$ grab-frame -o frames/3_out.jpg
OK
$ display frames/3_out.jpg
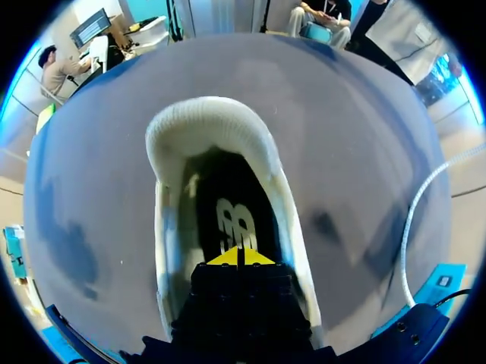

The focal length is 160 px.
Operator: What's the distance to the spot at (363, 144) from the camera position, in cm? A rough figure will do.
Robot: 18
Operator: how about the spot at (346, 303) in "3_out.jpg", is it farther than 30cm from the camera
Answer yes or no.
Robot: No.
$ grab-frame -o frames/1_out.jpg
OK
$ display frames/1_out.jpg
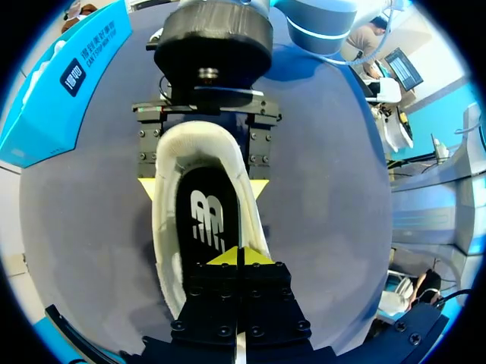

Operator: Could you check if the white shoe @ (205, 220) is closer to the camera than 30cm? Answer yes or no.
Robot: Yes.
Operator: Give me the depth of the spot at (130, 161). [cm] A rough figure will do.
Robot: 17
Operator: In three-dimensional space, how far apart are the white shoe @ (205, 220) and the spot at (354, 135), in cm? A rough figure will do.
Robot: 31
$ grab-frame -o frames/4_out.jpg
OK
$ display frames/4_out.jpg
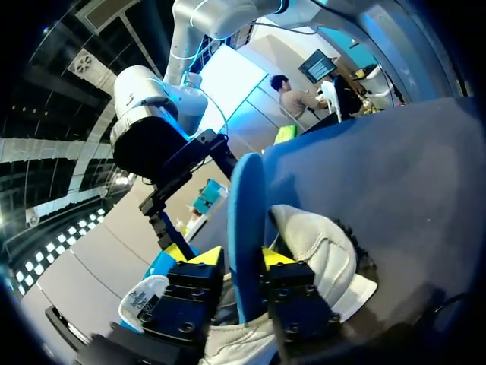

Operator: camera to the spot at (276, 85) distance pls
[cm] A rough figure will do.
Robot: 159
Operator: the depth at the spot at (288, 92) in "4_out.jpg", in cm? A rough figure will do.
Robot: 150
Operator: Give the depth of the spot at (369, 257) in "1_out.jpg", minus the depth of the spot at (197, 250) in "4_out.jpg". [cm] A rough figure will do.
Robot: -42
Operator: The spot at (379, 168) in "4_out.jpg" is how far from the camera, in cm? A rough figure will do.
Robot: 17
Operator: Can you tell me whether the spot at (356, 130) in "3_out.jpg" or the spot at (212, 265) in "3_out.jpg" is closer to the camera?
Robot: spot at (212, 265) in "3_out.jpg"
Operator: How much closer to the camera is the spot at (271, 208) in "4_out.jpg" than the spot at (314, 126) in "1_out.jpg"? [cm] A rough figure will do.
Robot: 12
